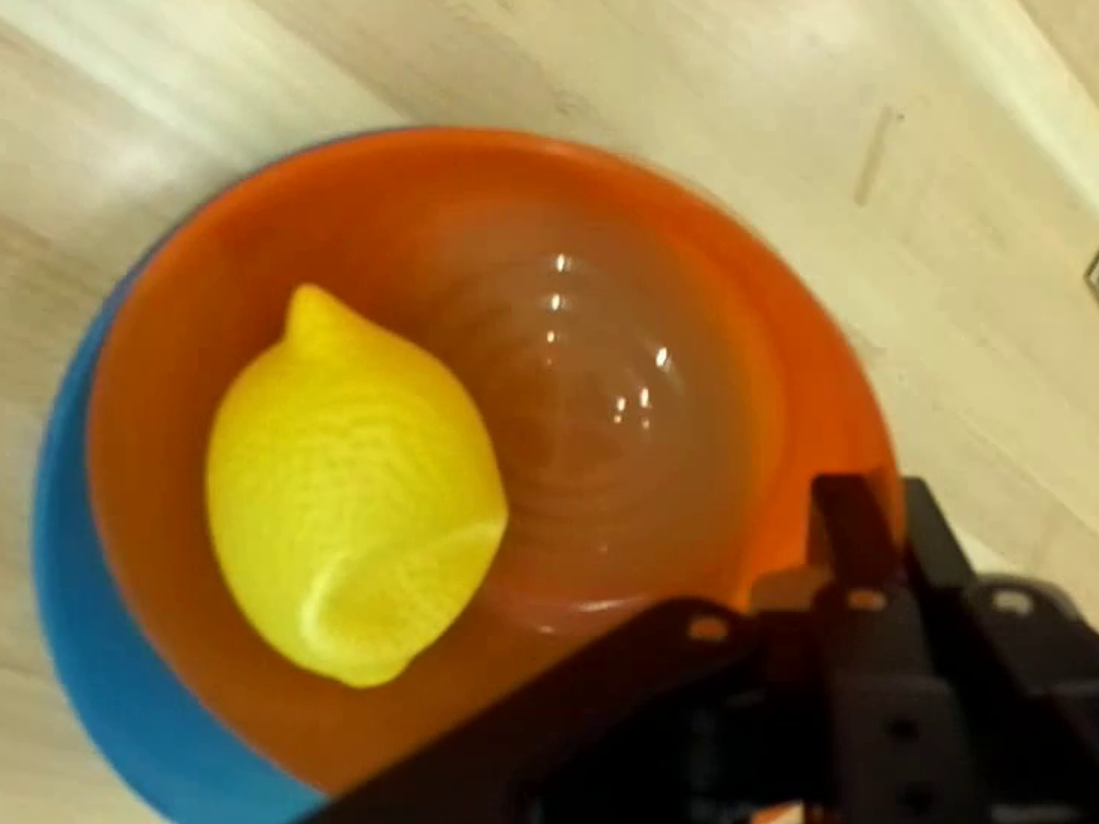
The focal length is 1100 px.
Jaw opening for the yellow lemon at pixel [357, 492]? (in cm) Round it.
5

What is the depth value of the orange bowl at pixel [575, 215]? (in cm) Round it.
17

Can you tell how far the yellow lemon at pixel [357, 492] is from the camera? (in cm) Round it.
16

distance from the yellow lemon at pixel [357, 492] to the blue bowl at pixel [116, 672]? (in cm) Round it.
5

